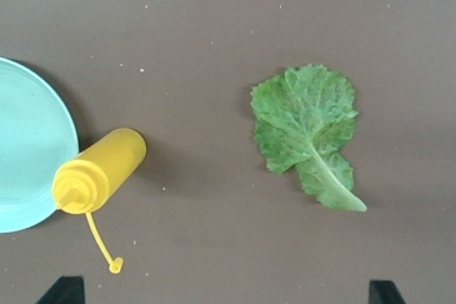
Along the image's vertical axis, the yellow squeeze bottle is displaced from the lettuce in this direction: down.
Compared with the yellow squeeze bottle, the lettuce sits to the right in the photo.
